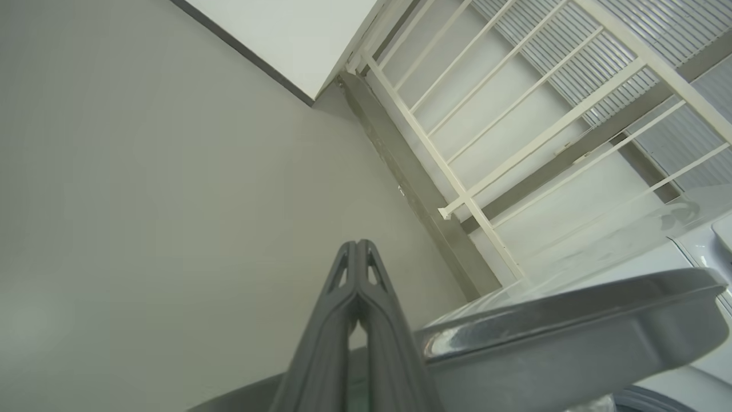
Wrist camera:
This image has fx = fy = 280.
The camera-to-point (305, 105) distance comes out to 119.4 cm.
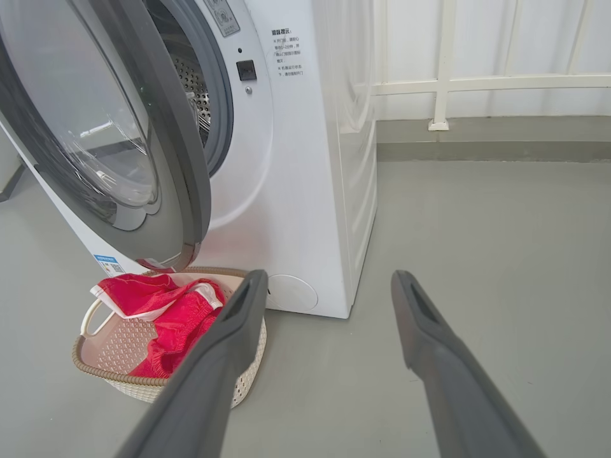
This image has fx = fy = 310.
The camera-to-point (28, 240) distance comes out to 106.6 cm.
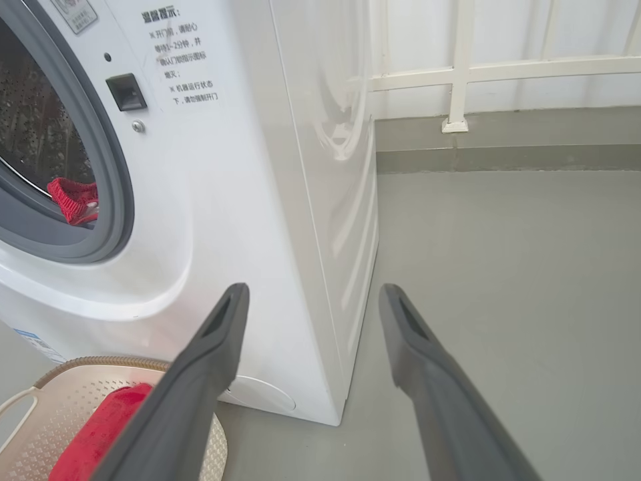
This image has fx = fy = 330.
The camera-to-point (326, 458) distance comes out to 41.3 cm.
